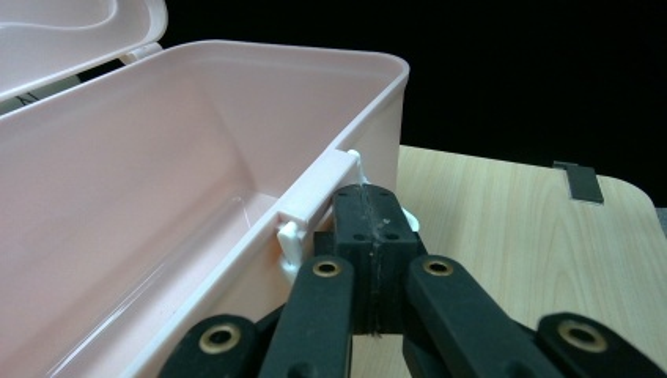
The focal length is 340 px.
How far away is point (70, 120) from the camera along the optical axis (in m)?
0.175

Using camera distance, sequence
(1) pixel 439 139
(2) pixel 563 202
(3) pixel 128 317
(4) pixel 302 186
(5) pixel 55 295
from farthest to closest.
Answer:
(1) pixel 439 139 → (2) pixel 563 202 → (3) pixel 128 317 → (5) pixel 55 295 → (4) pixel 302 186

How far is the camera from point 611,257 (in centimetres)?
22.0

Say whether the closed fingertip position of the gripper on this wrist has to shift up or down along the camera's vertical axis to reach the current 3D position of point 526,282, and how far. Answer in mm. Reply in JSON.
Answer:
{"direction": "down", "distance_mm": 51}

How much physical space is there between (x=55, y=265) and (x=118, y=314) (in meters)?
0.048

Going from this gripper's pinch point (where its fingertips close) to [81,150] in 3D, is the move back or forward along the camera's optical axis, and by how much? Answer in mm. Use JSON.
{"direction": "forward", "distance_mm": 68}

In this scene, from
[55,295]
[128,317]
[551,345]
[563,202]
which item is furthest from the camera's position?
[563,202]

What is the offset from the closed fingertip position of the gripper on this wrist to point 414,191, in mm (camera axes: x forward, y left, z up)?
(173, -58, 6)

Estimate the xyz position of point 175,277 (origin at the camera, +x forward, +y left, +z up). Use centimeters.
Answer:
(23.1, 10.7, -6.0)

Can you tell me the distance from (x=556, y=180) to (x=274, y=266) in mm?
282

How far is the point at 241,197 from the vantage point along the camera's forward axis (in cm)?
29.0

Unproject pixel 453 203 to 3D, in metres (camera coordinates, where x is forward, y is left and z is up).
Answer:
(0.270, -0.095, -0.012)

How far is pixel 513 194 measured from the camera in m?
0.273

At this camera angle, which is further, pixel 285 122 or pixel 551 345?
pixel 285 122

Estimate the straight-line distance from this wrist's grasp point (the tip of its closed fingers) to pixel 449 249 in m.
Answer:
0.145

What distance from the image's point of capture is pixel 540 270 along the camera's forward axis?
21.7cm

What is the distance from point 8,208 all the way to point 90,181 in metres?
0.037

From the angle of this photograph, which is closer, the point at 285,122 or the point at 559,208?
the point at 285,122

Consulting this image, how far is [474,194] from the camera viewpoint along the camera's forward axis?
27.7 cm

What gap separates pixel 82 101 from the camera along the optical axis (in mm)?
178

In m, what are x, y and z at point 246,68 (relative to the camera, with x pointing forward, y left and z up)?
(0.222, 0.057, 0.079)

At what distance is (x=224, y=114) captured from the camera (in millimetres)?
253

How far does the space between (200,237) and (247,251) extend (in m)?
0.206

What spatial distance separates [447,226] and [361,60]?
0.139m

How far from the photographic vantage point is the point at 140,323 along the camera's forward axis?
0.673ft

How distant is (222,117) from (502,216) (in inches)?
8.76

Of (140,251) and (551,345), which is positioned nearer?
(551,345)
